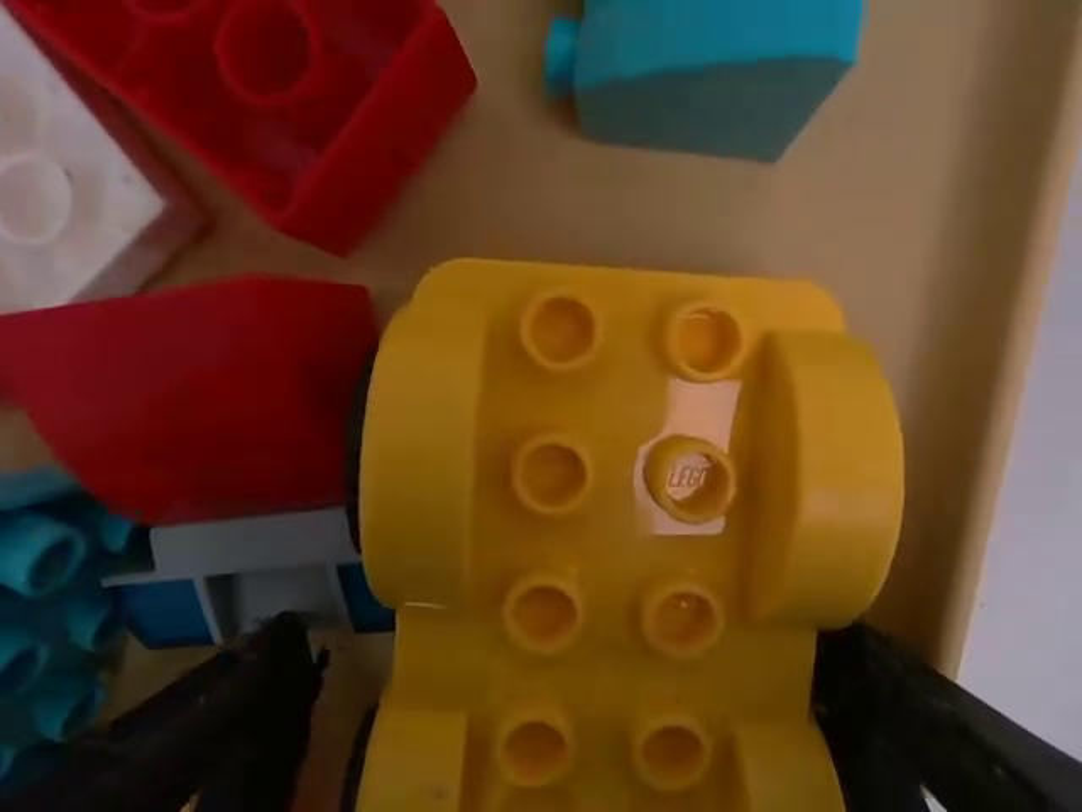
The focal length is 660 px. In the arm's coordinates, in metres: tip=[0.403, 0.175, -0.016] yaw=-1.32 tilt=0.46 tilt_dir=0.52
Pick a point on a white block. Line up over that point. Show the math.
White block: pixel (95, 215)
Going straight down, the gripper lands at: (558, 652)
Error right in the picture ≈ -0.061 m
Error up in the picture ≈ 0.062 m
Picture right, in the arm's axes = (cos(yaw), sin(yaw)) = (cos(-1.32), sin(-1.32)) = (0.248, -0.969)
Picture up, in the arm's axes = (-sin(yaw), cos(yaw)) = (0.969, 0.248)
Move = error right × picture right + error up × picture up = -0.061 × (0.248, -0.969) + 0.062 × (0.969, 0.248) = (0.045, 0.074) m
Goal = tip + move = (0.403, 0.175) + (0.045, 0.074) = (0.448, 0.249) m
Distance to move = √(0.045² + 0.074²) = 0.087 m
Already lined up (within 0.02 m)? 0.087 ≥ 0.02, so no
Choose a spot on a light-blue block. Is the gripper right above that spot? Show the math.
Light-blue block: pixel (707, 76)
Going straight down, the gripper lands at: (558, 652)
Error right in the picture ≈ 0.021 m
Error up in the picture ≈ 0.073 m
Picture right, in the arm's axes = (cos(yaw), sin(yaw)) = (cos(-1.32), sin(-1.32)) = (0.248, -0.969)
Picture up, in the arm's axes = (-sin(yaw), cos(yaw)) = (0.969, 0.248)
Move = error right × picture right + error up × picture up = 0.021 × (0.248, -0.969) + 0.073 × (0.969, 0.248) = (0.076, -0.002) m
Goal = tip + move = (0.403, 0.175) + (0.076, -0.002) = (0.479, 0.173) m
Distance to move = √(0.076² + (-0.002)²) = 0.076 m
Lined up (within 0.02 m)? 0.076 ≥ 0.02, so no
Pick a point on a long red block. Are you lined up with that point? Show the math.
Long red block: pixel (196, 401)
Going straight down, the gripper lands at: (558, 652)
Error right in the picture ≈ -0.038 m
Error up in the picture ≈ 0.037 m
Picture right, in the arm's axes = (cos(yaw), sin(yaw)) = (cos(-1.32), sin(-1.32)) = (0.248, -0.969)
Picture up, in the arm's axes = (-sin(yaw), cos(yaw)) = (0.969, 0.248)
Move = error right × picture right + error up × picture up = -0.038 × (0.248, -0.969) + 0.037 × (0.969, 0.248) = (0.026, 0.046) m
Goal = tip + move = (0.403, 0.175) + (0.026, 0.046) = (0.429, 0.221) m
Distance to move = √(0.026² + 0.046²) = 0.053 m
Lined up (within 0.02 m)? 0.053 ≥ 0.02, so no
